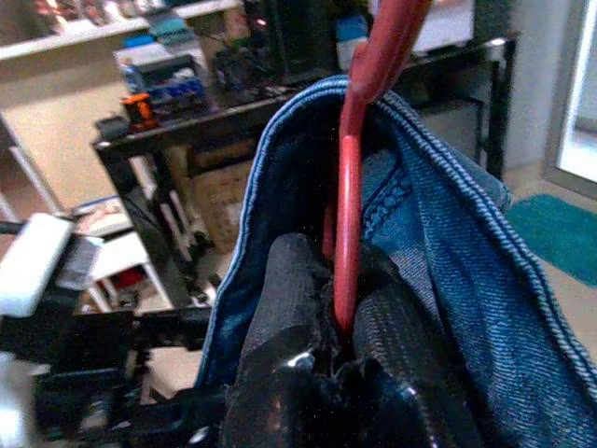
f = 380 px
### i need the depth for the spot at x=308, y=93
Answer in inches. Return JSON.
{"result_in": 3.4}

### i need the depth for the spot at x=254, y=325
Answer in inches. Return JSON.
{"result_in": 2.5}

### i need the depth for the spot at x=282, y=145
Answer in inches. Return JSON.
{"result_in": 3.7}

